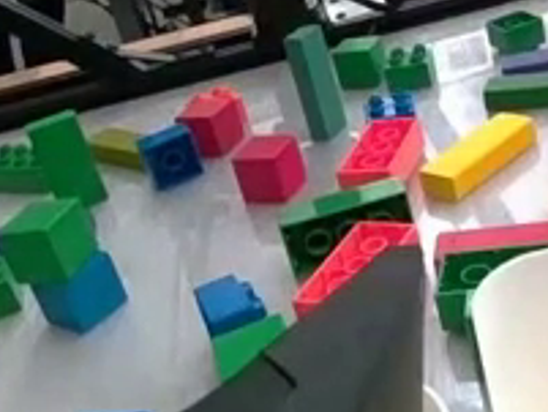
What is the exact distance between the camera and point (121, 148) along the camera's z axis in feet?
2.218

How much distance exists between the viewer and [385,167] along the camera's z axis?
1.626 feet

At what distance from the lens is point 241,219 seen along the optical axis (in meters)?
0.544

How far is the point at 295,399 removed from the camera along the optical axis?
69 millimetres

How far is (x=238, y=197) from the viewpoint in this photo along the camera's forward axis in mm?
575

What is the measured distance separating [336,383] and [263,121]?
61.3 cm

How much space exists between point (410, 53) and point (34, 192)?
0.950 feet

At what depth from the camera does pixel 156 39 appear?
0.887 metres

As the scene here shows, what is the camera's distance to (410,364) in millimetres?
86

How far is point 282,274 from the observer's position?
47.7 centimetres

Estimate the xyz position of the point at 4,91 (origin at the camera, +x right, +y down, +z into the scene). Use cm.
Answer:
(-24.6, -11.0, 87.9)

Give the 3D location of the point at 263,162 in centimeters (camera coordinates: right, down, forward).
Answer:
(-0.4, -2.7, 55.1)

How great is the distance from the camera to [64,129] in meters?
0.622

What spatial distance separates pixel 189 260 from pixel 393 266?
42.5 cm

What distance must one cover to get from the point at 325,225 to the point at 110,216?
197mm

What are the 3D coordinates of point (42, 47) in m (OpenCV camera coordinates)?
(-0.201, -0.142, 0.826)

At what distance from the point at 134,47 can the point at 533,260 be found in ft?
2.223
